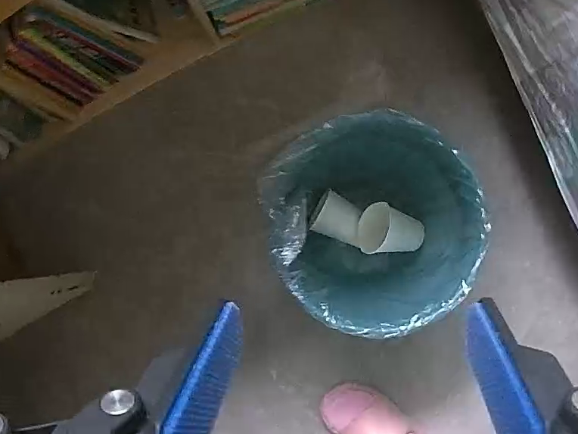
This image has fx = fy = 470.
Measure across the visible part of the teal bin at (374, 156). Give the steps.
Real span: about 24.0 cm
Edges: (280, 276), (471, 172)
Apparent span = sqrt((471 - 280)^2 + (276 - 172)^2) = 217 px
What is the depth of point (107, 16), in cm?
61.7
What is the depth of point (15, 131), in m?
0.646
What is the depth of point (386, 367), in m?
0.747
